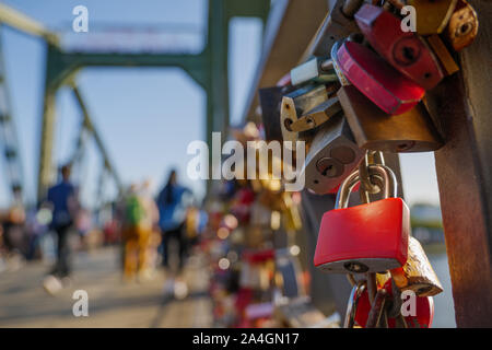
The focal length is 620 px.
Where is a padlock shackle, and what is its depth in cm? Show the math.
Position in the image: (356, 178)
Endpoints: (337, 194), (395, 175)
Span in the image = √((395 - 337)² + (194 - 175)²) = 61 px
True span ≈ 2.8 cm
Depth = focal length · true span / span in the image = 620 · 2.8 / 61 = 28.5 cm
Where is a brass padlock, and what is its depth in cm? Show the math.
Position in the image: (388, 126)
Endpoints: (340, 103), (442, 144)
Span in the image = √((442 - 340)² + (144 - 103)²) = 110 px
True span ≈ 4.6 cm
Depth = focal length · true span / span in the image = 620 · 4.6 / 110 = 25.9 cm
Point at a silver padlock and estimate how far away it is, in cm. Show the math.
Position in the image: (331, 156)
Endpoints: (316, 193), (346, 119)
Span in the image = √((346 - 316)² + (193 - 119)²) = 80 px
True span ≈ 3.7 cm
Depth = focal length · true span / span in the image = 620 · 3.7 / 80 = 28.7 cm
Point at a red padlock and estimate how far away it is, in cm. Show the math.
Position in the image: (364, 230)
Endpoints: (329, 271), (396, 182)
Span in the image = √((396 - 329)² + (271 - 182)²) = 111 px
True span ≈ 4.7 cm
Depth = focal length · true span / span in the image = 620 · 4.7 / 111 = 26.3 cm
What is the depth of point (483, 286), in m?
0.26
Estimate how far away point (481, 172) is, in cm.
26.1
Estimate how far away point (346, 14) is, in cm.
28.5
